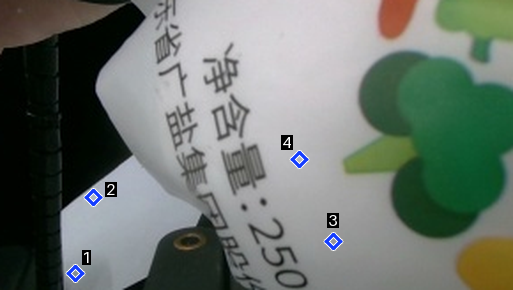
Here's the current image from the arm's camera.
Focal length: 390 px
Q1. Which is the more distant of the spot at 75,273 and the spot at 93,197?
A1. The spot at 93,197.

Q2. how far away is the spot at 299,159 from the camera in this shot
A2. Around 6.2 cm.

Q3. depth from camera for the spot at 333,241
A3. Around 6.1 cm.

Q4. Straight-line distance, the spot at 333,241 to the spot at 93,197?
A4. Around 34.5 cm.

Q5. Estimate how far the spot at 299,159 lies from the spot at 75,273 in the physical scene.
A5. Around 27.8 cm.

